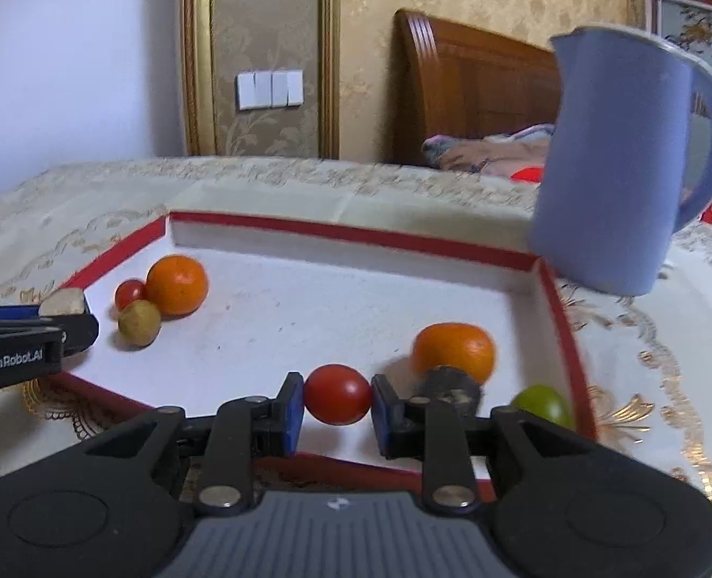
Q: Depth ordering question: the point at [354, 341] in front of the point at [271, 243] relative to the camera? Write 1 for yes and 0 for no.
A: 1
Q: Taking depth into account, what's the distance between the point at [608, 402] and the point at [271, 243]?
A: 10.8 in
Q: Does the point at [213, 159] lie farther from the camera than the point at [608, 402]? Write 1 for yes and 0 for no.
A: 1
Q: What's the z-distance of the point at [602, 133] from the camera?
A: 10.6 in
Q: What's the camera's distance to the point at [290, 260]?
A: 12.6 in
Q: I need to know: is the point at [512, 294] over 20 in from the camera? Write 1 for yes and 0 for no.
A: 0
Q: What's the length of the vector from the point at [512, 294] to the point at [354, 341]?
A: 5.2 in
